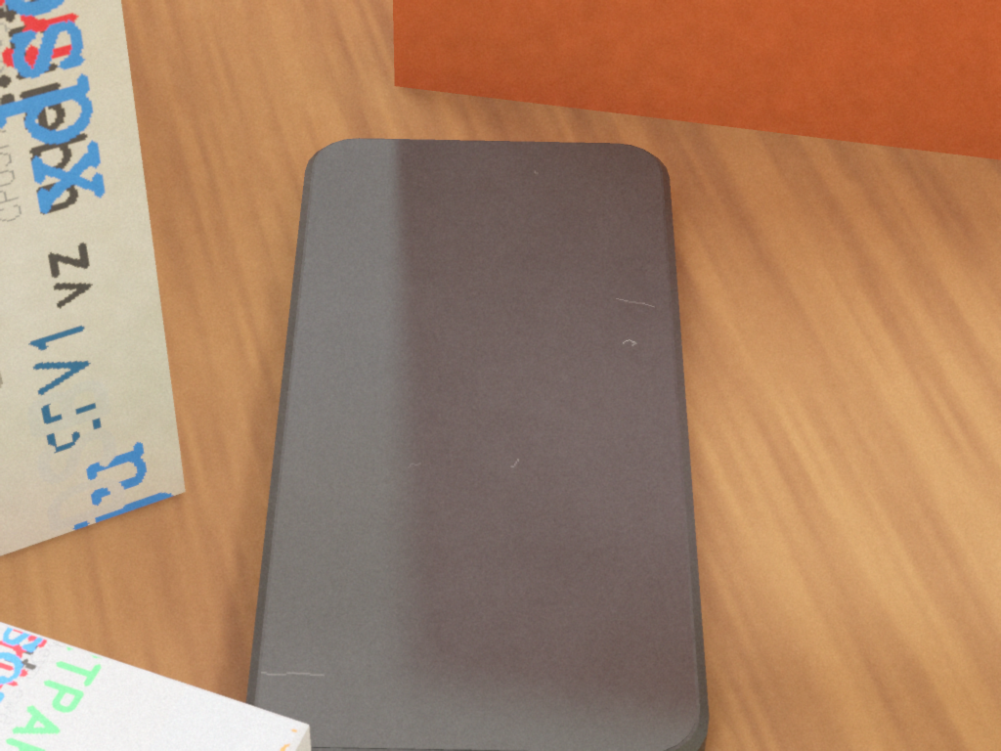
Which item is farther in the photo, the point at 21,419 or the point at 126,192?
the point at 21,419

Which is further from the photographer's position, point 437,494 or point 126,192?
point 437,494

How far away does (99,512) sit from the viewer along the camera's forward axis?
0.351 metres

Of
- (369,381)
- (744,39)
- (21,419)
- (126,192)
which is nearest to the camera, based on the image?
(126,192)

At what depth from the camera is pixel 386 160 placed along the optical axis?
40.7 centimetres

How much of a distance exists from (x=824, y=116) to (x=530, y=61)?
5.9 cm

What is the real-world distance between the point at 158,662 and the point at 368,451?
1.95 inches

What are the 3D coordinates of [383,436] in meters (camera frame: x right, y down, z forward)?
(-0.020, 0.010, 0.357)

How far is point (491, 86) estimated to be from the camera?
0.432 m

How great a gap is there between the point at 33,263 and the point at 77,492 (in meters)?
0.050

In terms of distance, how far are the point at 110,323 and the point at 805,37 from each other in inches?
6.18

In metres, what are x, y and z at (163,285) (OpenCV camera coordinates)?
(-0.062, -0.017, 0.394)

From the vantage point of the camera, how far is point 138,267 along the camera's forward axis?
319mm

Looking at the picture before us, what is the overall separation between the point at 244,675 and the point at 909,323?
0.460 feet

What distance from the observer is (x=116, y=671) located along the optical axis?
299mm

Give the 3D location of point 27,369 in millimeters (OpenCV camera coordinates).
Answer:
(-71, -1, 323)

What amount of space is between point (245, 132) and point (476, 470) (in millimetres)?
108

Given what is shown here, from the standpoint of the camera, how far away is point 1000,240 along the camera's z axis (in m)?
0.407

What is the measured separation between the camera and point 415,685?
0.321 metres

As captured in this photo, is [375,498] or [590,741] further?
[375,498]

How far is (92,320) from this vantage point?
32.2 centimetres

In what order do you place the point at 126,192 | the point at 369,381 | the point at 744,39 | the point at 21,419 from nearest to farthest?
the point at 126,192 < the point at 21,419 < the point at 369,381 < the point at 744,39

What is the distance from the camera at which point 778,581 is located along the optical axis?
0.347m
